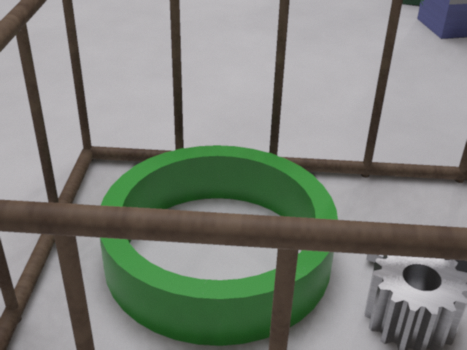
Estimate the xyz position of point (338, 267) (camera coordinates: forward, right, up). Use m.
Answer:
(0.250, 0.043, -0.038)

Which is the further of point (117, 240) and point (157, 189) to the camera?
point (157, 189)

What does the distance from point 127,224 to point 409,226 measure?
55 mm

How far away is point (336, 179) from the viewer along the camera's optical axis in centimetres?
30.0

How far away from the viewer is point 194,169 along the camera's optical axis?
27.3cm

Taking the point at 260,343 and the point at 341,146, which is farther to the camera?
the point at 341,146

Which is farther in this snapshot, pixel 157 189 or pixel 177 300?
pixel 157 189

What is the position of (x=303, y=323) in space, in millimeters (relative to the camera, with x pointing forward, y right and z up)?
(225, 26, -55)

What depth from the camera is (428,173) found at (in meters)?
0.296

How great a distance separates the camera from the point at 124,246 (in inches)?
8.72

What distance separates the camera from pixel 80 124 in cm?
29.4

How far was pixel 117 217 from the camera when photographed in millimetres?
120

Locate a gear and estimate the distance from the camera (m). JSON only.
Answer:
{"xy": [414, 308], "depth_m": 0.204}

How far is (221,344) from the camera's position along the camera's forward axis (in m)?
0.216

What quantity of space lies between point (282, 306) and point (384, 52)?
0.164m

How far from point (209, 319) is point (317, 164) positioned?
116 millimetres

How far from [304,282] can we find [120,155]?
12.9 centimetres

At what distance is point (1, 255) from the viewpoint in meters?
0.203
